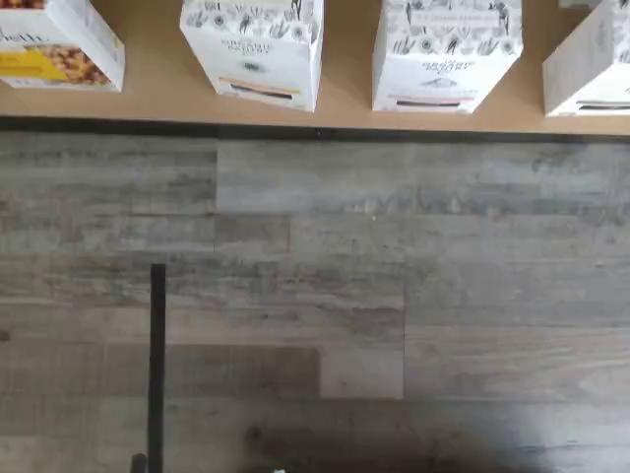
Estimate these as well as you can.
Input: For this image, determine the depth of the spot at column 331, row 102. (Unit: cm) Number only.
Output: 71.0
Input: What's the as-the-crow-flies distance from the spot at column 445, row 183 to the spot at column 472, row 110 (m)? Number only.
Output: 0.113
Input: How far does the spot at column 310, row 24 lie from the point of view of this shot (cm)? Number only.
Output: 52.5
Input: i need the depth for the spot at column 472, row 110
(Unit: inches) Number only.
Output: 27.2
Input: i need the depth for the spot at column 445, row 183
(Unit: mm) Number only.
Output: 774
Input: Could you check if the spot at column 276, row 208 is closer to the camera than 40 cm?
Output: No
